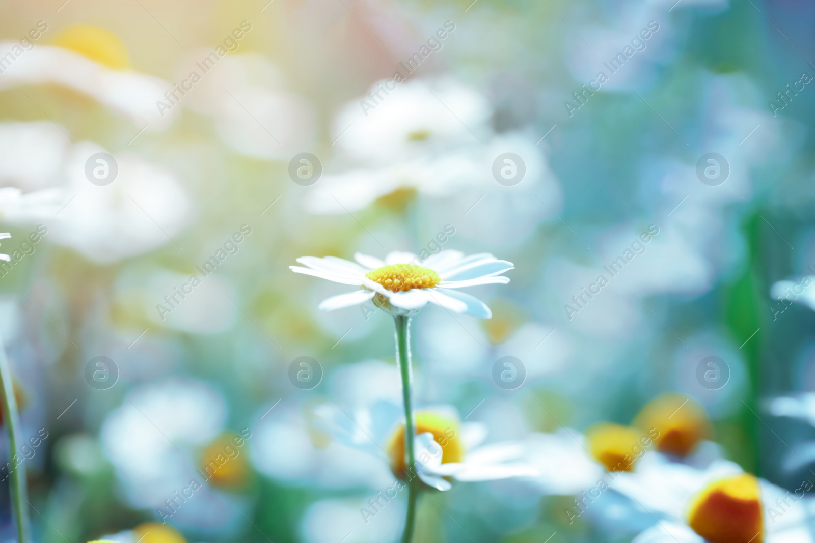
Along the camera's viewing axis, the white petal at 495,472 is 124 millimeters out.
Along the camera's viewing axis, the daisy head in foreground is 130 millimeters out.
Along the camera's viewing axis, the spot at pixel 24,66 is 192 millimeters out.
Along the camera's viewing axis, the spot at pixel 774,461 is 193 millimeters out.
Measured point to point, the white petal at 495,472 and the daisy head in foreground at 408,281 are 34 millimeters apart.
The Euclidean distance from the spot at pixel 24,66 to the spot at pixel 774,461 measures 212 millimeters.
